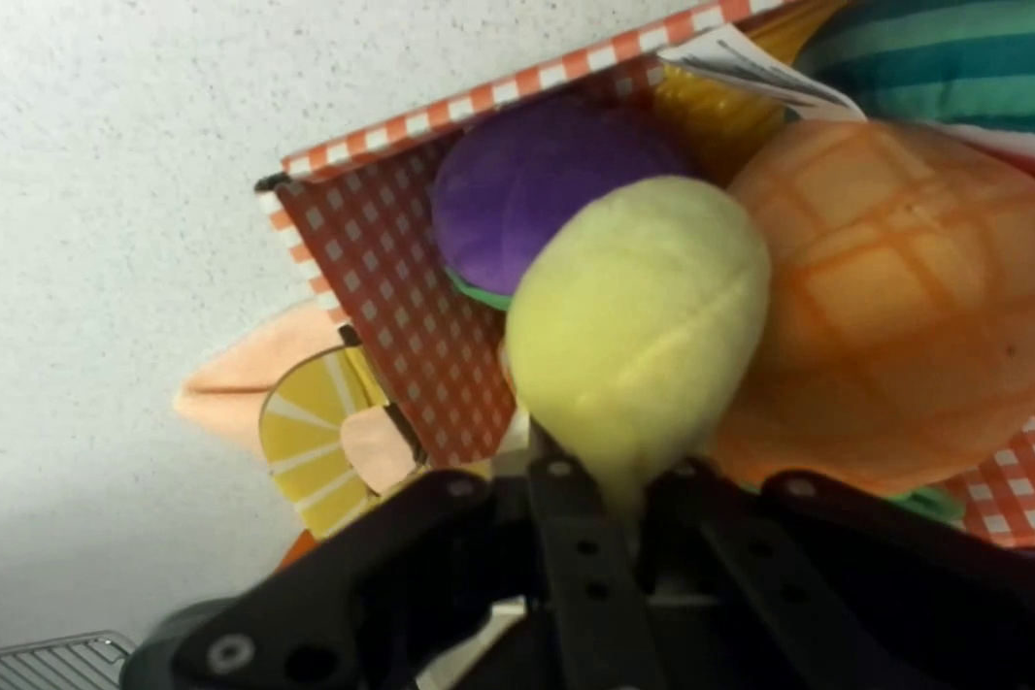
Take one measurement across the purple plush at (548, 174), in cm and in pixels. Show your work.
Physical span: about 7.4 cm
Edge pixels: (437, 245), (646, 113)
Apparent span = sqrt((646 - 437)^2 + (245 - 113)^2) = 247 px
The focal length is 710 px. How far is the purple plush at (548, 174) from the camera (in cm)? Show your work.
Distance = focal length * physical span / apparent span = 710 * 7.4 / 247 = 21.3 cm
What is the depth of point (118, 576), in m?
0.475
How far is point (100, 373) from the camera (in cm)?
36.4
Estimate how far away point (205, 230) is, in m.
0.304
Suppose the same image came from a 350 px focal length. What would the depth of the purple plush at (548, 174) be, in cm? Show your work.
Distance = focal length * physical span / apparent span = 350 * 7.4 / 247 = 10.5 cm
